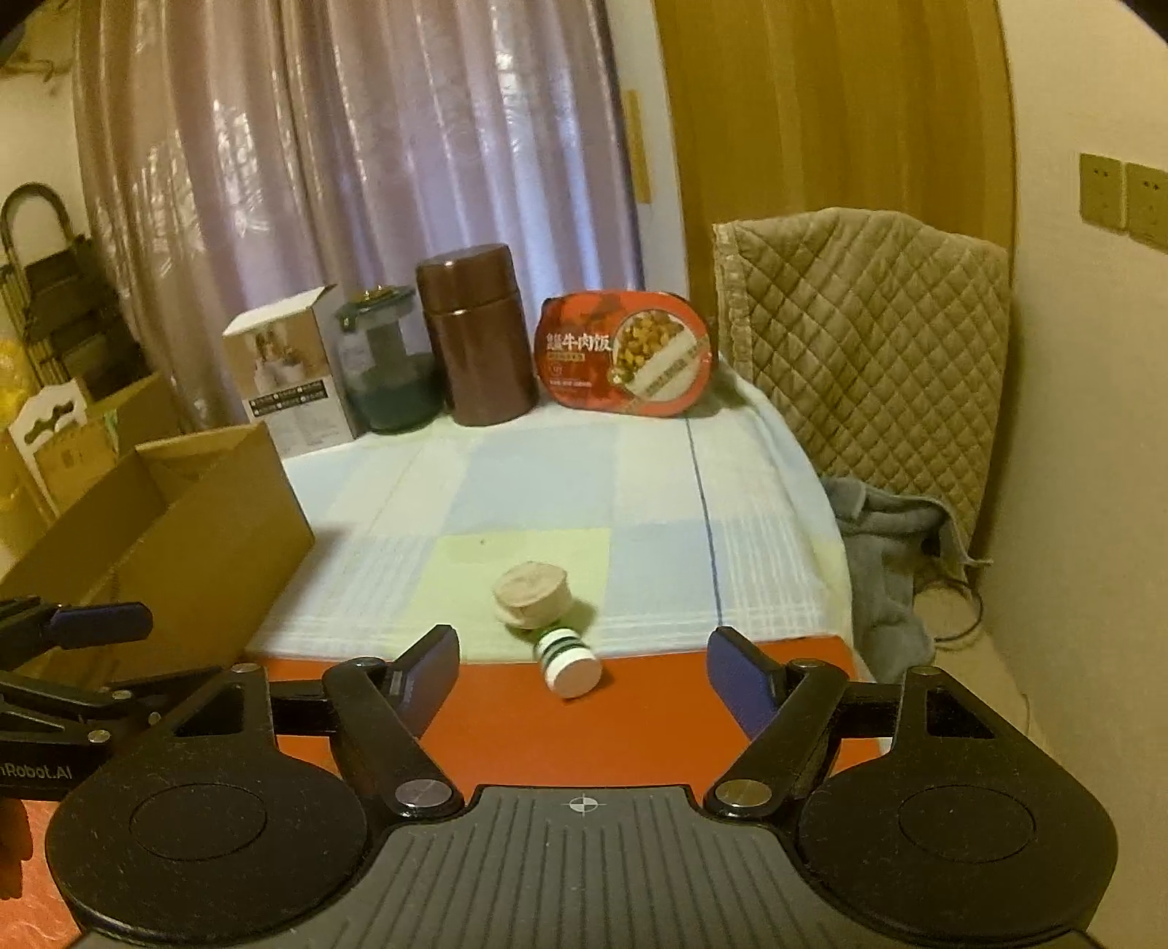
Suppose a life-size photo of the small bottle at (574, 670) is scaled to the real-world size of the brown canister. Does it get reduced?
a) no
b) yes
a
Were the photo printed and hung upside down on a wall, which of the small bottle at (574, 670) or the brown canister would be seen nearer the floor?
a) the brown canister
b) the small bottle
a
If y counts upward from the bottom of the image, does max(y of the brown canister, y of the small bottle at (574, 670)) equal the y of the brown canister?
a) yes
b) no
a
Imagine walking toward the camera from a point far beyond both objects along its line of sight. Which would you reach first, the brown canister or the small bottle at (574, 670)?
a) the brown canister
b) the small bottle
a
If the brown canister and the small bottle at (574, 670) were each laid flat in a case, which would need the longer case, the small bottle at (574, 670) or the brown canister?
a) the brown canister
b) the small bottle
a
